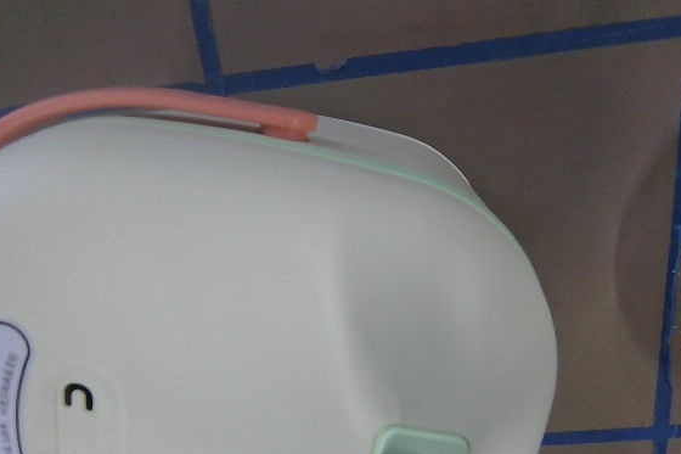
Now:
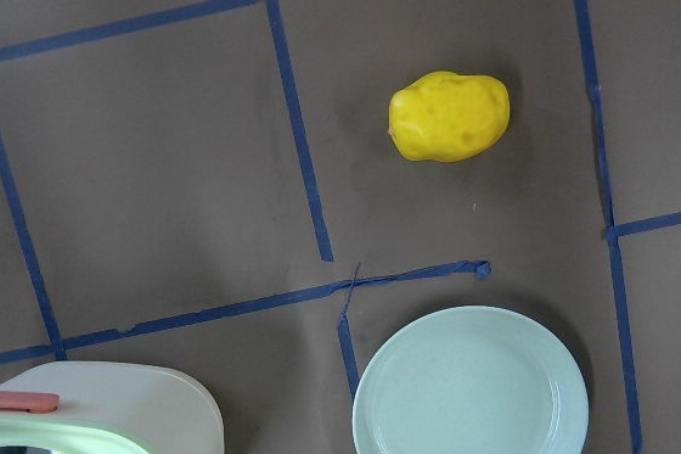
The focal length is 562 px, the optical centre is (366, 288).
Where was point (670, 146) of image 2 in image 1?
out of view
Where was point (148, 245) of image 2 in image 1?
out of view
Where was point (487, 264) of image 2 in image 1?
out of view
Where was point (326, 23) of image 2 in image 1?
out of view
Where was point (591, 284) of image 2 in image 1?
out of view
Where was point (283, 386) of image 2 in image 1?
[569, 190]
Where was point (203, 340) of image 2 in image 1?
[455, 97]
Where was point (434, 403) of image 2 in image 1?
out of view
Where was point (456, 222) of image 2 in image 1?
out of view
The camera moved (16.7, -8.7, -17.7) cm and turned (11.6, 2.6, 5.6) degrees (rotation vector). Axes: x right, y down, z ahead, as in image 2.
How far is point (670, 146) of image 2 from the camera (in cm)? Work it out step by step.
Same point in image 1: out of view, so can't triangulate
Estimated depth ≈ 46.0 cm
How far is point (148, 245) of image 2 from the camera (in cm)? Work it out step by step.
Same point in image 1: out of view, so can't triangulate
Estimated depth ≈ 47.1 cm
